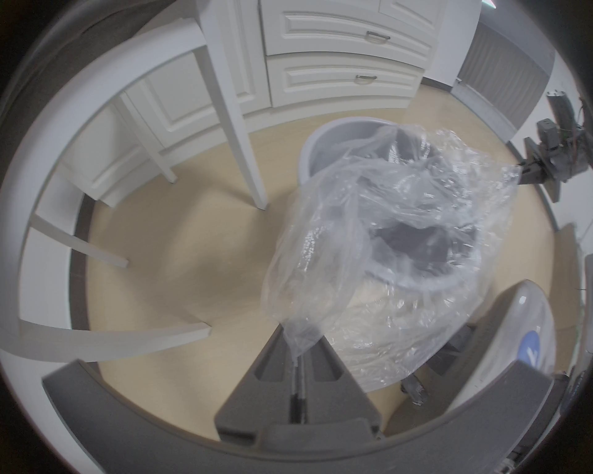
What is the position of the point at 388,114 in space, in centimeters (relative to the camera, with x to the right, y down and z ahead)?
(45.4, -60.8, 59.6)

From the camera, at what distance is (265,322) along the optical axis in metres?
0.310

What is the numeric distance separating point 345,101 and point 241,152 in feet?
2.002

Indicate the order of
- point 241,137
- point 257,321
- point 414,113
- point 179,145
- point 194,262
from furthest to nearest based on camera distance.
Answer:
point 414,113, point 179,145, point 194,262, point 257,321, point 241,137

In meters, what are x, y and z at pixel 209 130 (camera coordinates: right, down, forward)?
(-0.300, -0.372, 0.446)

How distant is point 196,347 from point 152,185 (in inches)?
23.06

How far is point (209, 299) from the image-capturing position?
327 mm

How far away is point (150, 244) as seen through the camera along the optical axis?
0.379 metres

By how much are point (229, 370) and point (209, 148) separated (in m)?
0.693

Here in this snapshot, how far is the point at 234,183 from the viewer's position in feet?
1.452

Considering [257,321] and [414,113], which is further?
[414,113]

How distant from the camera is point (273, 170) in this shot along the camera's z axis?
0.457m

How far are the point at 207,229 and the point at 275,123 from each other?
470mm

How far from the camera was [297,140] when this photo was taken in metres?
0.505

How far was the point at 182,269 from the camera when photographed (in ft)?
1.153

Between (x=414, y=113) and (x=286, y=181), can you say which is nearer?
(x=286, y=181)

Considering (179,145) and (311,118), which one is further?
(311,118)

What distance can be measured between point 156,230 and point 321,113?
0.755m

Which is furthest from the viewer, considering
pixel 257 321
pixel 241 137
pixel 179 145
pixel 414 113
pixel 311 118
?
pixel 414 113

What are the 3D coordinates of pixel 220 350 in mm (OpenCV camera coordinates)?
(-166, 248, 287)

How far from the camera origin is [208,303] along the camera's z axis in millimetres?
323

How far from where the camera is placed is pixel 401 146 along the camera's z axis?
0.171 metres

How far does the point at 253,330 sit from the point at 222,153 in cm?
55.9
